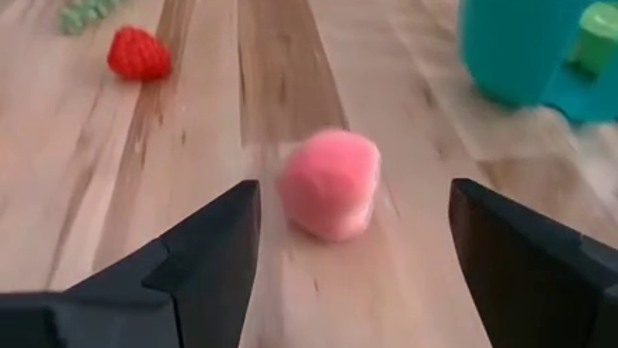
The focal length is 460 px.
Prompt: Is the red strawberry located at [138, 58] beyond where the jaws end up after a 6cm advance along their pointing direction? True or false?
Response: true

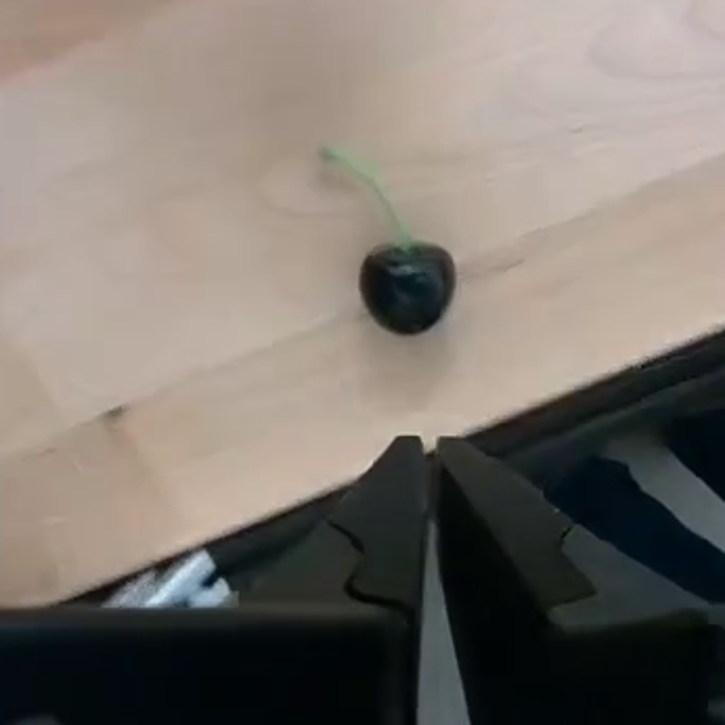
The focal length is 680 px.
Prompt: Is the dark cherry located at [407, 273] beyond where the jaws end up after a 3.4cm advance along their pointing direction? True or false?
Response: true

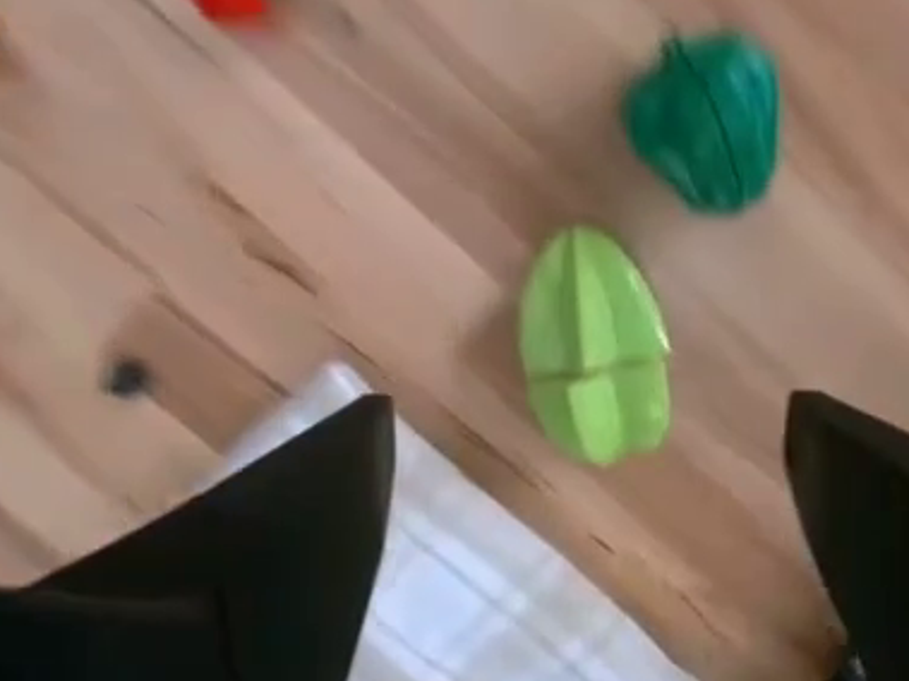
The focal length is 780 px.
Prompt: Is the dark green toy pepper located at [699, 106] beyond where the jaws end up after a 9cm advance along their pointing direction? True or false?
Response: true

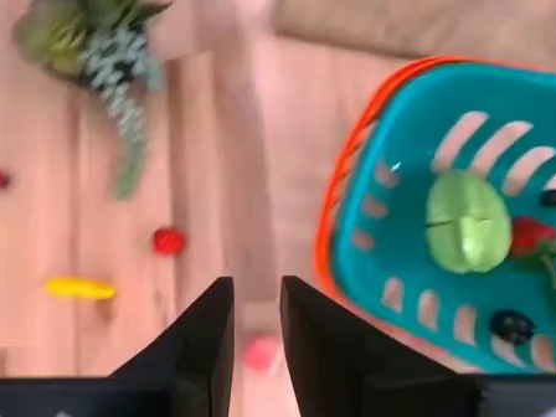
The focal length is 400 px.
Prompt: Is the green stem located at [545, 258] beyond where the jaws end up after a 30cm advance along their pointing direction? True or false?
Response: false

